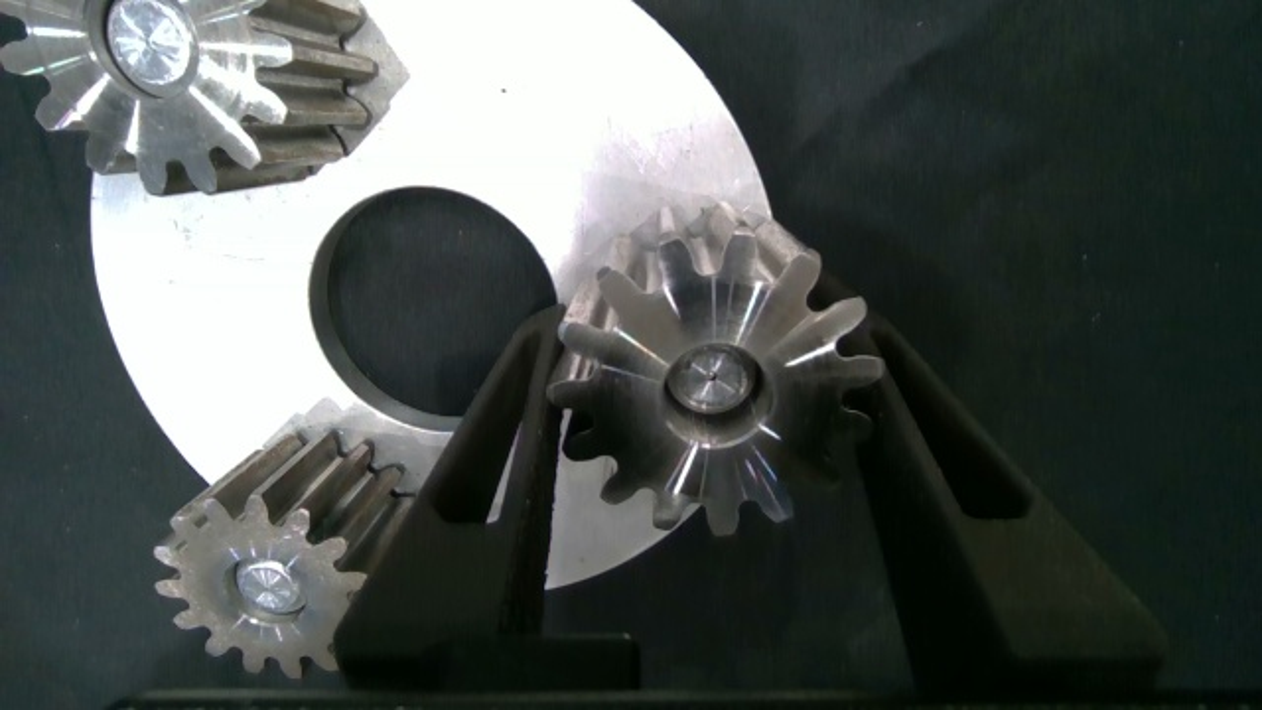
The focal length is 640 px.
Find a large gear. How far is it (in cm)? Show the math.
Position in the image: (704, 381)
Edges: (618, 501), (804, 249)
Apparent span = √((804 − 618)² + (501 − 249)²) = 313 px
True span ≈ 4.6 cm
Distance = focal length × true span ÷ apparent span = 640 × 4.6 ÷ 313 = 9.4 cm
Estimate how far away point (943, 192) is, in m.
0.12
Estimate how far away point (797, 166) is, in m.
0.12
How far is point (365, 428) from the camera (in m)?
0.14
